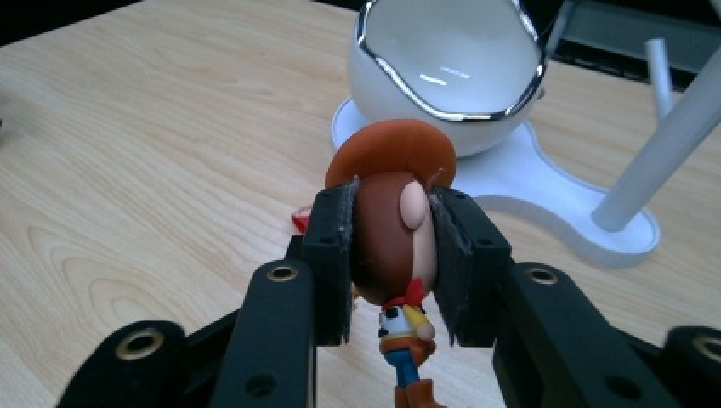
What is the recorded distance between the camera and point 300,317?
0.060m

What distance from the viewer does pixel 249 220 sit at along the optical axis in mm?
256

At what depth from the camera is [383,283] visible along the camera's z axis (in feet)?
0.292

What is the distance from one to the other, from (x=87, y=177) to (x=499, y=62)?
0.329m

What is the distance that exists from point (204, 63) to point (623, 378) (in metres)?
0.458

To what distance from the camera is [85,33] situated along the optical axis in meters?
0.466

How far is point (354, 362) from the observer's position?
0.190 meters

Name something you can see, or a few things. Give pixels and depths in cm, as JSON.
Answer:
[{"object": "small cowboy doll", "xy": [400, 247], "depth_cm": 9.0}]

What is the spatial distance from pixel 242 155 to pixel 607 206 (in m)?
0.266

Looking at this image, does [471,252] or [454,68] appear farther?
[454,68]

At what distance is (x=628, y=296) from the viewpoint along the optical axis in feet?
0.713

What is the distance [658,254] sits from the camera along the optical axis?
23.9 cm

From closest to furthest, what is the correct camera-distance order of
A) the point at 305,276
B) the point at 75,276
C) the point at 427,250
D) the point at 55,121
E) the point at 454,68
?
the point at 305,276 < the point at 427,250 < the point at 75,276 < the point at 454,68 < the point at 55,121

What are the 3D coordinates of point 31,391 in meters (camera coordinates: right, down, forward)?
(-0.159, 0.091, 0.178)

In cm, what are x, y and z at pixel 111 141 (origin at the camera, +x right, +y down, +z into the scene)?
(-21.4, -5.4, 31.6)

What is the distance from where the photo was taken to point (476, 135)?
0.768 ft

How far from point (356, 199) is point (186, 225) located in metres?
0.192
